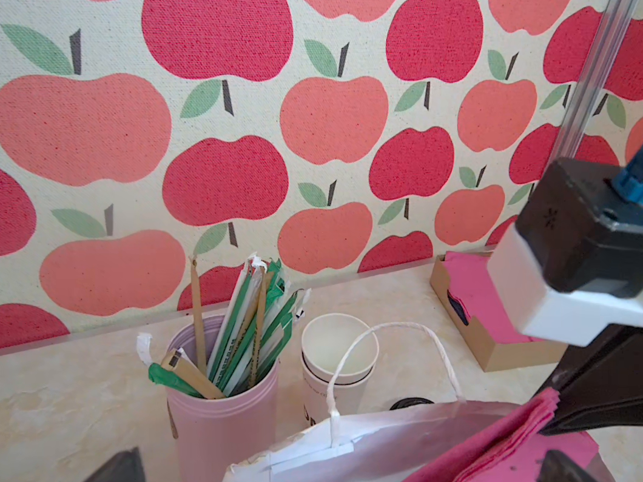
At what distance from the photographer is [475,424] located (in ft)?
0.807

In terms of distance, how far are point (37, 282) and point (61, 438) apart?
0.205 meters

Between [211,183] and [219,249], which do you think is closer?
[211,183]

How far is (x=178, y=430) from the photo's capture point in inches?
15.69

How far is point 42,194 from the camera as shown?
52.6cm

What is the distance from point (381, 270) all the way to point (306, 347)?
393mm

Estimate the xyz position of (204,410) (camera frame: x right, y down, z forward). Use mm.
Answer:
(-102, 138, 362)

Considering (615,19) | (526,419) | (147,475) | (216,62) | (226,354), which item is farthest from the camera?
(615,19)

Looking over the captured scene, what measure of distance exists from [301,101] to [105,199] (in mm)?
300

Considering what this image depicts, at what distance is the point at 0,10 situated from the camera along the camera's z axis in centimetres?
42.7

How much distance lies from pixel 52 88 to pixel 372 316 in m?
0.528

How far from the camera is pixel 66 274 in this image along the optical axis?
1.928 ft

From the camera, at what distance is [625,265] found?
0.353ft

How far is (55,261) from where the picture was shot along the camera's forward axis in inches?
22.53

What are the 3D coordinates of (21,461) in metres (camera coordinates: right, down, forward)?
(-0.324, 0.224, 0.459)

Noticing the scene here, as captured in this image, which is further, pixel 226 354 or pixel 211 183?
pixel 211 183

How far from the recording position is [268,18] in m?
0.533

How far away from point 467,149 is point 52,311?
0.742m

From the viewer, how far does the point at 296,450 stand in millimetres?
220

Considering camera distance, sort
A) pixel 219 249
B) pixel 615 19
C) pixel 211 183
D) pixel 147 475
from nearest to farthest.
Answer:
pixel 147 475, pixel 211 183, pixel 219 249, pixel 615 19

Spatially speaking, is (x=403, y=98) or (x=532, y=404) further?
(x=403, y=98)

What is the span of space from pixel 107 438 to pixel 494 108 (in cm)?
77.7

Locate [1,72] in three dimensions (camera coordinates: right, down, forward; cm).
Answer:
(-34.4, -17.0, 45.2)
